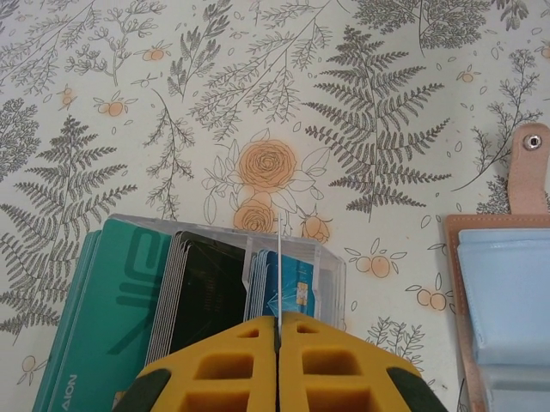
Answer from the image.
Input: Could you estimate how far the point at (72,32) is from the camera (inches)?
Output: approximately 11.6in
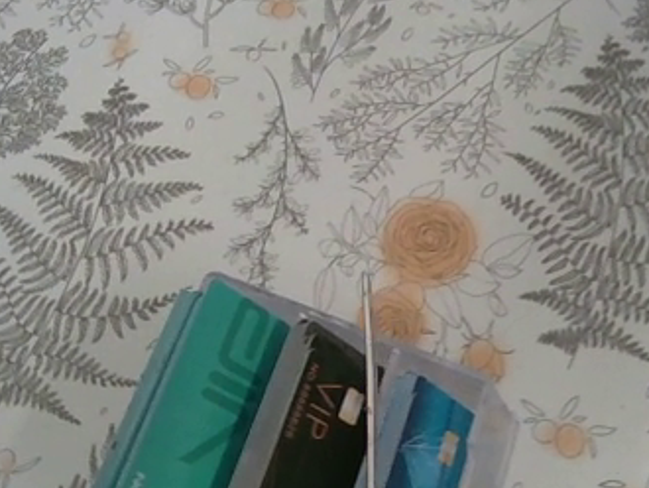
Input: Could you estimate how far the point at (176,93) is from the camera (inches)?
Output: approximately 14.3in
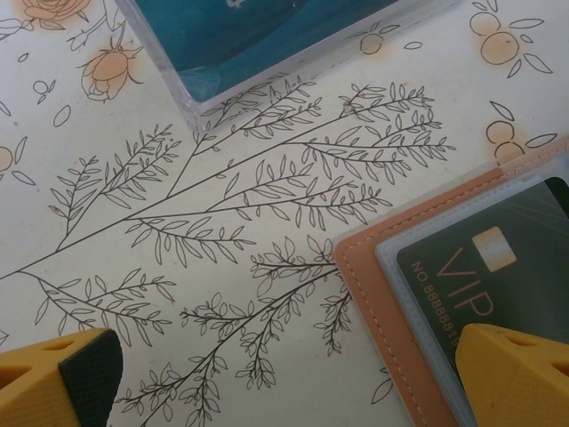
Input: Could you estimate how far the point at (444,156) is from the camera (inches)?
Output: approximately 4.4in
